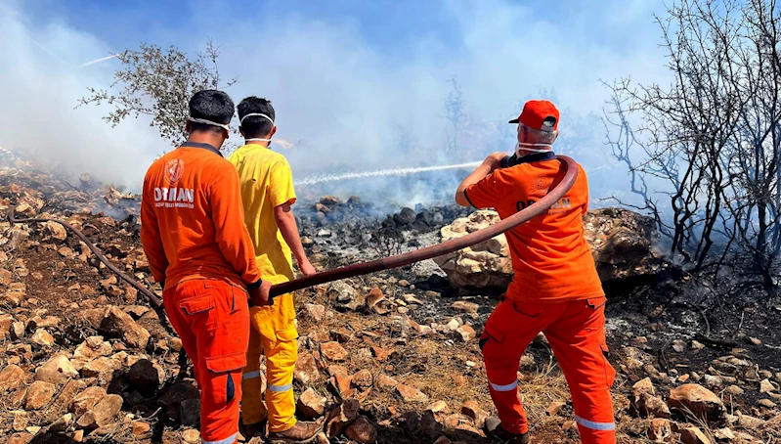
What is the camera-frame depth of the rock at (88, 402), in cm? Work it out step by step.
Edges: (71, 412), (102, 388)
Actual span across the view ≈ 24.7 cm
Span in pixels = √((102 − 71)² + (412 − 388)²) = 39 px
Focal length ≈ 490 px
Depth = focal length × actual span ÷ span in pixels = 490 × 24.7 ÷ 39 = 310.3 cm
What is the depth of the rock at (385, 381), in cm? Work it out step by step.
Edges: (374, 382), (398, 382)
Actual span across the view ≈ 17.9 cm
Span in pixels = 398 − 374 = 24 px
Depth = focal length × actual span ÷ span in pixels = 490 × 17.9 ÷ 24 = 365.5 cm
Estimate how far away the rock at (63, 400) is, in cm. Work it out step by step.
Edges: (81, 379), (46, 421)
Actual span across the view ≈ 35.6 cm
Span in pixels = √((81 − 46)² + (421 − 379)²) = 55 px
Depth = focal length × actual span ÷ span in pixels = 490 × 35.6 ÷ 55 = 317.2 cm
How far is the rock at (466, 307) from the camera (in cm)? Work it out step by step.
Edges: (452, 303), (478, 309)
Actual span across the view ≈ 32.4 cm
Span in pixels = √((478 − 452)² + (309 − 303)²) = 27 px
Depth = focal length × actual span ÷ span in pixels = 490 × 32.4 ÷ 27 = 588.0 cm
